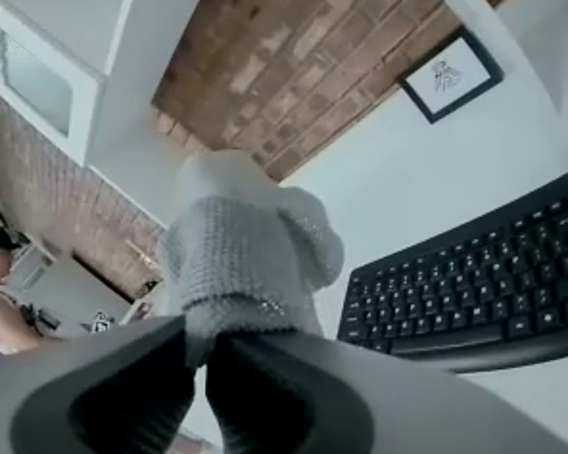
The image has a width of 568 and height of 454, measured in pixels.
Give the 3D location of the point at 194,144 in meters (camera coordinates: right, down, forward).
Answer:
(-0.280, -0.263, 0.874)

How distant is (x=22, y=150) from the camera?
4.228 ft

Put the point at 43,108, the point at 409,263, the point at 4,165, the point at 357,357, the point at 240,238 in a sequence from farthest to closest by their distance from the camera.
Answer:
the point at 4,165 → the point at 43,108 → the point at 409,263 → the point at 240,238 → the point at 357,357

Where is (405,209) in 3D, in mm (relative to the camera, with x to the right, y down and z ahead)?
(192, -23, 463)

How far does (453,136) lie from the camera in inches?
18.10

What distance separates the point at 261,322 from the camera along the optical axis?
0.100 meters

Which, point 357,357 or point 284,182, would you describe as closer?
point 357,357

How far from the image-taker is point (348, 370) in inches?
2.97

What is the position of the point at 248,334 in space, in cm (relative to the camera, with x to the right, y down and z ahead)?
(-1.1, 3.6, 9.7)

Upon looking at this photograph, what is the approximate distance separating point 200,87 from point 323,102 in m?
0.333

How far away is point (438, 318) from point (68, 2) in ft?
2.653

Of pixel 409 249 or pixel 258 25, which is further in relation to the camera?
pixel 258 25

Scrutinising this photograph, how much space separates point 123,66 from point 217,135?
0.418 meters

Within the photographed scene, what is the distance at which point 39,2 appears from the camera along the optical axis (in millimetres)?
337

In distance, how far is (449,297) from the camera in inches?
11.52

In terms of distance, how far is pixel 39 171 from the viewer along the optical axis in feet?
4.562

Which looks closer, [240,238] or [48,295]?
[240,238]

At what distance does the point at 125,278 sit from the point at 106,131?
1909mm

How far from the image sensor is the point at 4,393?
4.1cm

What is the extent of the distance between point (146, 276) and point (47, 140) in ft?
3.777

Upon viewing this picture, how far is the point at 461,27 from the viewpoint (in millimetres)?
390

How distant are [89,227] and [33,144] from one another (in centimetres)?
67.6

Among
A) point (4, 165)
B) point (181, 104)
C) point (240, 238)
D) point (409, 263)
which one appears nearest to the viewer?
point (240, 238)
